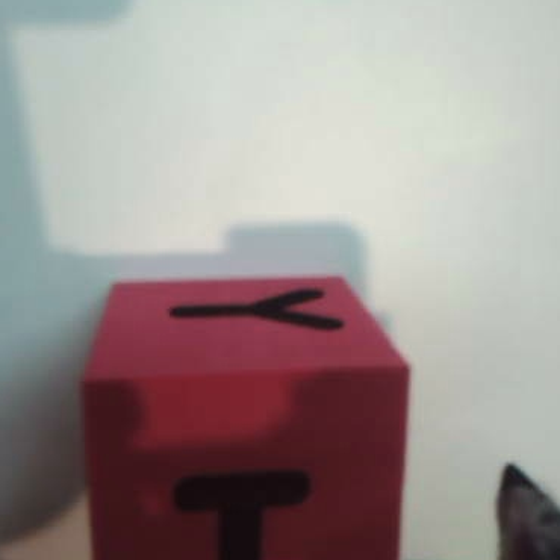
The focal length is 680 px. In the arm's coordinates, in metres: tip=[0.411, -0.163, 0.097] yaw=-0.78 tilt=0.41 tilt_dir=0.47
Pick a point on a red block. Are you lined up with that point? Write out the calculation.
Red block: at (245, 400)
Going straight down, the gripper lands at: (221, 452)
Gap right in the image ≈ 0.004 m
Gap up in the image ≈ 0.009 m
Image right, in the arm's axes = (cos(yaw), sin(yaw)) = (cos(-0.78), sin(-0.78)) = (0.711, -0.703)
Image up, in the arm's axes = (-sin(yaw), cos(yaw)) = (0.703, 0.711)
Move = gap right × image right + gap up × image up = 0.004 × (0.711, -0.703) + 0.009 × (0.703, 0.711) = (0.009, 0.004) m
New position = tip + move = (0.411, -0.163) + (0.009, 0.004) = (0.420, -0.159) m
Distance to move = √(0.009² + 0.004²) = 0.010 m
Lined up (within 0.02 m)? 0.010 < 0.02, so yes
